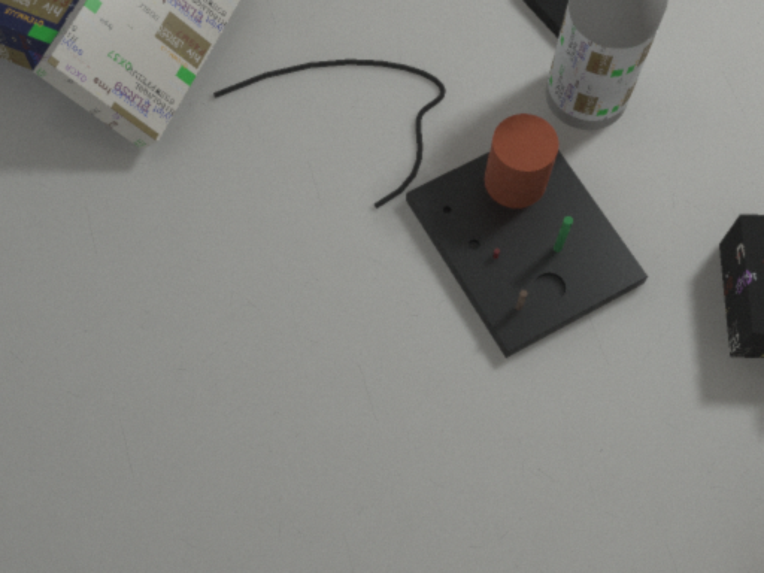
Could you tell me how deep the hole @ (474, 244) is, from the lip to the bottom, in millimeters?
5
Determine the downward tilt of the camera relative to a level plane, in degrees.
67
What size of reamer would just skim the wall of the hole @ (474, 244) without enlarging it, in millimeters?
9
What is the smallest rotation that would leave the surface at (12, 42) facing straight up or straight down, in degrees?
90
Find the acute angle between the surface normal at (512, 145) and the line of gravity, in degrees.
0
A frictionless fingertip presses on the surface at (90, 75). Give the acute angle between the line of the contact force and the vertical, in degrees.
38
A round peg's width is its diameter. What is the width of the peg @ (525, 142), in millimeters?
49
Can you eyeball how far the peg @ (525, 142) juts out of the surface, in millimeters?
59
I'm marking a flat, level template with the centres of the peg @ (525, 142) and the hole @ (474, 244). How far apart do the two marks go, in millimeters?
65
